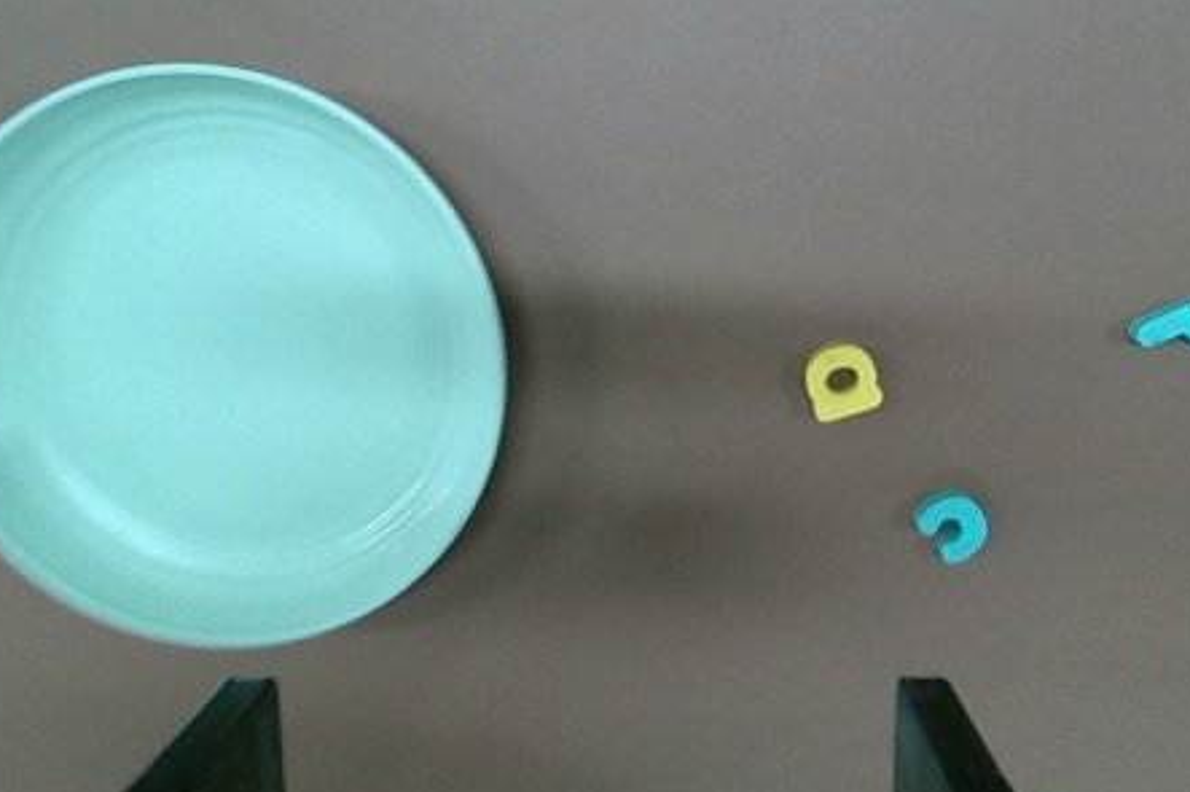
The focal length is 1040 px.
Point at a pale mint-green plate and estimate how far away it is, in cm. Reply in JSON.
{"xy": [202, 336], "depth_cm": 36.1}
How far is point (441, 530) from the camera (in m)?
0.35
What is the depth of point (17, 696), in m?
0.40
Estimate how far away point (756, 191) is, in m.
0.36
